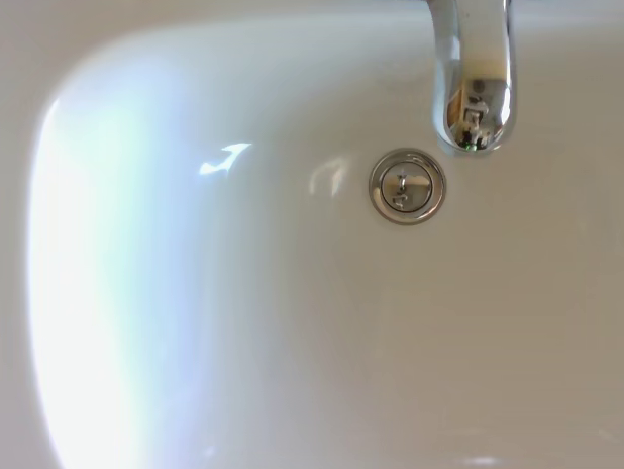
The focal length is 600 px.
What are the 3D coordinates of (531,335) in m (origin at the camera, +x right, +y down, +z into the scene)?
(0.154, 0.070, 0.425)

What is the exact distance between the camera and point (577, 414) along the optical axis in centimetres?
42.1

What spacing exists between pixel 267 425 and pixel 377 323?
0.103 metres

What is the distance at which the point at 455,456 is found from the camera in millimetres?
419

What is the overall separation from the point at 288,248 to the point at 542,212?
0.594 ft

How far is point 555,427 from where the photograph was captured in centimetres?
42.0

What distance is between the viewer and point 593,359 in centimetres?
42.3

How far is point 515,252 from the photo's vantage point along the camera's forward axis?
0.427m

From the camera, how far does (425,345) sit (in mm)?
424

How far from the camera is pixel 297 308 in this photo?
42.4cm

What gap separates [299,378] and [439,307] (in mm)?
110

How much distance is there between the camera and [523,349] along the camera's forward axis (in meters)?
0.424

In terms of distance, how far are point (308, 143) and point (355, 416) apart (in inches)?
7.59

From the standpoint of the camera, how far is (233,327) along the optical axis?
417mm

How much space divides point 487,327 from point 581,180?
4.83 inches

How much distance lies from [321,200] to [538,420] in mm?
214

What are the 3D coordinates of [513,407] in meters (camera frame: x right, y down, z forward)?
(0.140, 0.120, 0.421)

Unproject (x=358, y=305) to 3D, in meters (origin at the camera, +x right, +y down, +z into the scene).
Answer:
(0.033, 0.050, 0.425)
